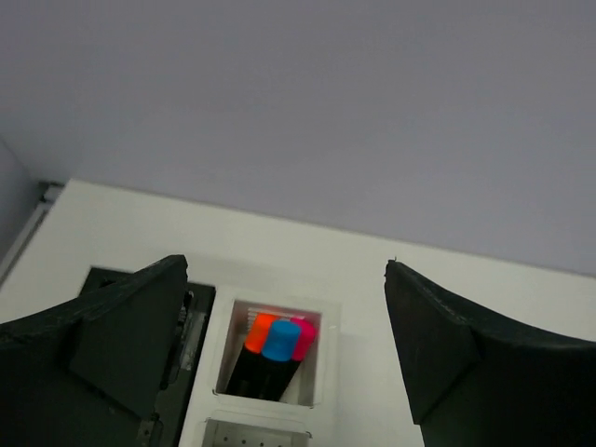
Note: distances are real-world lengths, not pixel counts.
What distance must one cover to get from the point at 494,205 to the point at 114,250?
463 millimetres

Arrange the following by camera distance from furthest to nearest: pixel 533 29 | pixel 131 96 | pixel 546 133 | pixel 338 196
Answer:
pixel 338 196 → pixel 131 96 → pixel 546 133 → pixel 533 29

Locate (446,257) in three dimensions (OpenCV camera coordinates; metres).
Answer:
(0.207, 0.043, 0.509)

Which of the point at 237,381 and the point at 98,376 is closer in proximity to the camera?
the point at 98,376

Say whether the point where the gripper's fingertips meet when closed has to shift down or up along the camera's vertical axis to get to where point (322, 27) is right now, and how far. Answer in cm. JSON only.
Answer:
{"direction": "up", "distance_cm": 17.1}

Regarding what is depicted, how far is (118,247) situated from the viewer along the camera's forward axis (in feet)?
1.511

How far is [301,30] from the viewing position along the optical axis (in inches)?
11.25

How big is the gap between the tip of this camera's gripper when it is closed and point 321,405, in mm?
172

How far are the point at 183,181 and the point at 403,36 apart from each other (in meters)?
0.313

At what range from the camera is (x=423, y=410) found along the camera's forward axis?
103 mm

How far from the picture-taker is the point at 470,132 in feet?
1.121

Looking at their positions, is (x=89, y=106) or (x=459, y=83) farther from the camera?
(x=89, y=106)

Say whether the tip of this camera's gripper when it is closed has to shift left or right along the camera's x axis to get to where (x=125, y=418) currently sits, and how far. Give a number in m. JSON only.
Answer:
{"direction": "left", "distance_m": 0.042}

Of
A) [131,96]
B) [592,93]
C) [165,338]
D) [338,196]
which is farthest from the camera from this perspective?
[338,196]

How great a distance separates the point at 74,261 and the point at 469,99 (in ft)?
1.535

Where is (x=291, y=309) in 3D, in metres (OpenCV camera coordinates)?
(-0.006, 0.071, 0.312)

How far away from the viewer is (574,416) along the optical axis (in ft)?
0.169

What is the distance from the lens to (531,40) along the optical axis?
0.266 meters

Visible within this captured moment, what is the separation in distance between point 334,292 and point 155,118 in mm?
291

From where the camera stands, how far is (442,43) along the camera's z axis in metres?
0.277

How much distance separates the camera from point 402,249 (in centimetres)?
50.9

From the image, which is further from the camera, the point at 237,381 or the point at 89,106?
the point at 89,106

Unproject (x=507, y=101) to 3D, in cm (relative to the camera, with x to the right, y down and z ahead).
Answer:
(17.9, -10.7, 31.0)

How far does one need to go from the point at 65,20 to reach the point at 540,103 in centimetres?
41.0

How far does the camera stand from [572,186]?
1.242 feet

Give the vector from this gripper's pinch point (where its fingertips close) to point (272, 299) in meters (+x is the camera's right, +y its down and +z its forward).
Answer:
(-0.016, 0.045, 0.164)

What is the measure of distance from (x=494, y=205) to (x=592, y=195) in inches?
3.67
